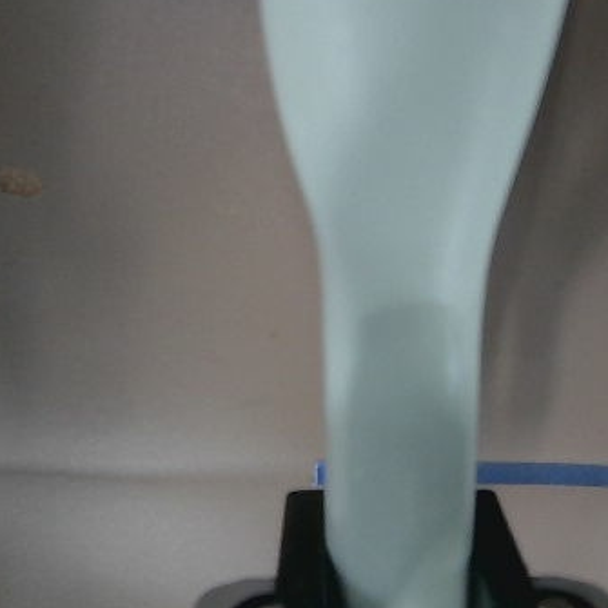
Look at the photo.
The distance from the fingertips to the brush handle at (414, 164) is 7.6 centimetres.
